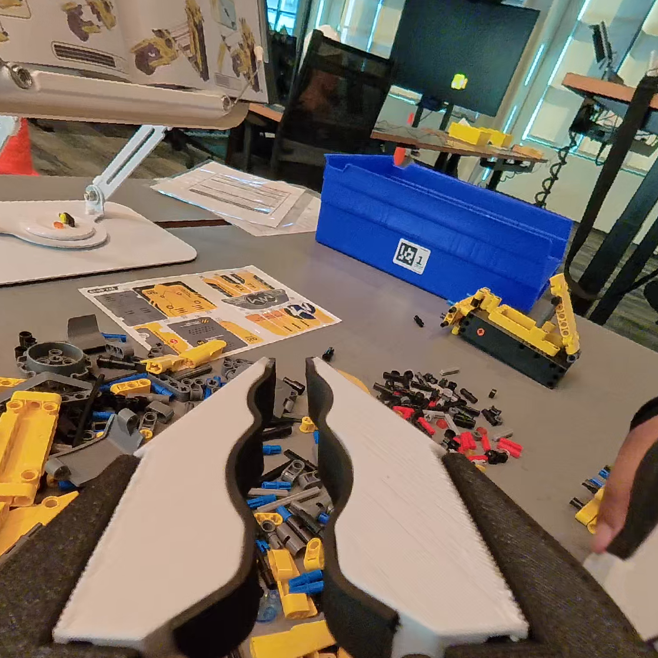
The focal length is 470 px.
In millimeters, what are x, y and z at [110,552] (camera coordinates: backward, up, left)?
(-67, -36, 35)

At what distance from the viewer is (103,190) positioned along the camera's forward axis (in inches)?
19.93

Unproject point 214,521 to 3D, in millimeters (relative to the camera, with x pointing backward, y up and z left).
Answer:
(-74, -33, 20)

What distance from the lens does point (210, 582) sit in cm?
6.3

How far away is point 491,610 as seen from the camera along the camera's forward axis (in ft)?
0.205

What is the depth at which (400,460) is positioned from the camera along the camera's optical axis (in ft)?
0.302

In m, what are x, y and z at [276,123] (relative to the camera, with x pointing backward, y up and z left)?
(-2.362, 0.891, 0.262)

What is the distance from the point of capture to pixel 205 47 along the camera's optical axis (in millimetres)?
427

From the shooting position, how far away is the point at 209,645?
0.201ft

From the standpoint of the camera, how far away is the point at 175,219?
595mm

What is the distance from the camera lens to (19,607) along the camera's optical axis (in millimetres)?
57

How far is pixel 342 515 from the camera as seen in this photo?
0.078 m
